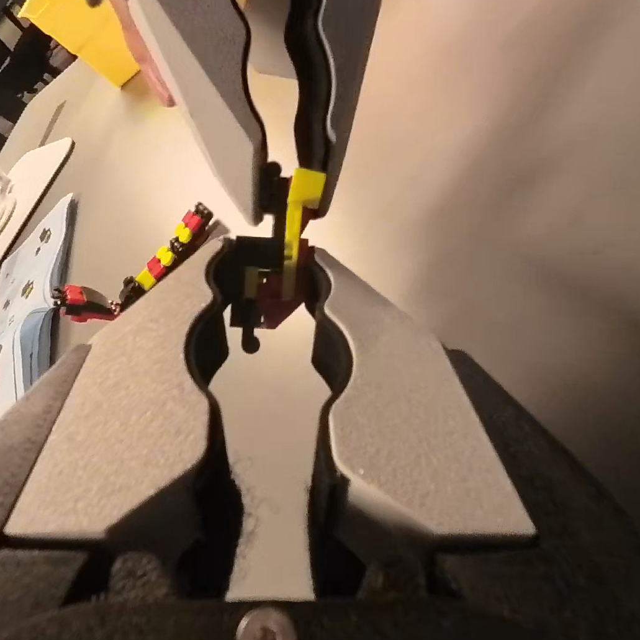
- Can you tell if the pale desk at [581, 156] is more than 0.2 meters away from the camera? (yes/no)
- No
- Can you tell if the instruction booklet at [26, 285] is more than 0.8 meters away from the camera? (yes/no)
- No
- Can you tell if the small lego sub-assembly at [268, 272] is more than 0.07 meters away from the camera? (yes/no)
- Yes
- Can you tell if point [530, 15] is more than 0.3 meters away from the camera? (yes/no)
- No
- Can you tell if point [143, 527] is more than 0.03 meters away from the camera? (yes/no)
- Yes
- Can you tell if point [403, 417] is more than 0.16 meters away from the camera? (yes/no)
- No
